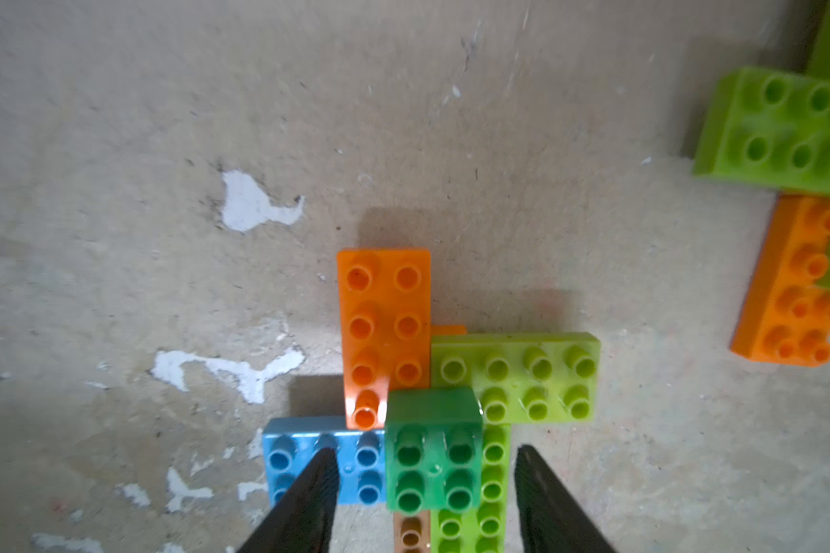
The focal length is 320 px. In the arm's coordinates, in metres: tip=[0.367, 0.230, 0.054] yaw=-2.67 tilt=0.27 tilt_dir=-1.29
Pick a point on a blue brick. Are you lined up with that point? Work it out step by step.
Blue brick: pixel (286, 443)
Going straight down, the gripper lands at: (424, 449)
Error right in the image ≈ -0.052 m
Error up in the image ≈ -0.011 m
Image right, in the arm's axes = (cos(yaw), sin(yaw)) = (cos(-2.67), sin(-2.67)) = (-0.891, -0.454)
Image up, in the arm's axes = (-sin(yaw), cos(yaw)) = (0.454, -0.891)
Move = error right × image right + error up × image up = -0.052 × (-0.891, -0.454) + (-0.011) × (0.454, -0.891) = (0.041, 0.033) m
New position = tip + move = (0.367, 0.230) + (0.041, 0.033) = (0.408, 0.263) m
Length of the move = √(0.041² + 0.033²) = 0.053 m
Lined up (within 0.02 m)? 0.053 ≥ 0.02, so no
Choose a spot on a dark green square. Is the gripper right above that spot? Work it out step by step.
Dark green square: pixel (434, 448)
Going straight down, the gripper lands at: (424, 449)
Error right in the image ≈ 0.003 m
Error up in the image ≈ -0.001 m
Image right, in the arm's axes = (cos(yaw), sin(yaw)) = (cos(-2.67), sin(-2.67)) = (-0.891, -0.454)
Image up, in the arm's axes = (-sin(yaw), cos(yaw)) = (0.454, -0.891)
Move = error right × image right + error up × image up = 0.003 × (-0.891, -0.454) + (-0.001) × (0.454, -0.891) = (-0.003, 0.000) m
New position = tip + move = (0.367, 0.230) + (-0.003, 0.000) = (0.364, 0.230) m
Length of the move = √((-0.003)² + 0.000²) = 0.003 m
Lined up (within 0.02 m)? 0.003 < 0.02, so yes
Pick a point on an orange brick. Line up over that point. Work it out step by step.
Orange brick: pixel (385, 326)
Going straight down, the gripper lands at: (424, 449)
Error right in the image ≈ -0.013 m
Error up in the image ≈ 0.031 m
Image right, in the arm's axes = (cos(yaw), sin(yaw)) = (cos(-2.67), sin(-2.67)) = (-0.891, -0.454)
Image up, in the arm's axes = (-sin(yaw), cos(yaw)) = (0.454, -0.891)
Move = error right × image right + error up × image up = -0.013 × (-0.891, -0.454) + 0.031 × (0.454, -0.891) = (0.026, -0.022) m
New position = tip + move = (0.367, 0.230) + (0.026, -0.022) = (0.393, 0.208) m
Length of the move = √(0.026² + (-0.022)²) = 0.034 m
Lined up before moving (within 0.02 m)? 0.034 ≥ 0.02, so no
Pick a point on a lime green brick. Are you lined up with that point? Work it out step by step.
Lime green brick: pixel (517, 379)
Going straight down, the gripper lands at: (424, 449)
Error right in the image ≈ 0.036 m
Error up in the image ≈ 0.011 m
Image right, in the arm's axes = (cos(yaw), sin(yaw)) = (cos(-2.67), sin(-2.67)) = (-0.891, -0.454)
Image up, in the arm's axes = (-sin(yaw), cos(yaw)) = (0.454, -0.891)
Move = error right × image right + error up × image up = 0.036 × (-0.891, -0.454) + 0.011 × (0.454, -0.891) = (-0.027, -0.026) m
New position = tip + move = (0.367, 0.230) + (-0.027, -0.026) = (0.340, 0.204) m
Length of the move = √((-0.027)² + (-0.026)²) = 0.037 m
Lined up (within 0.02 m)? 0.037 ≥ 0.02, so no
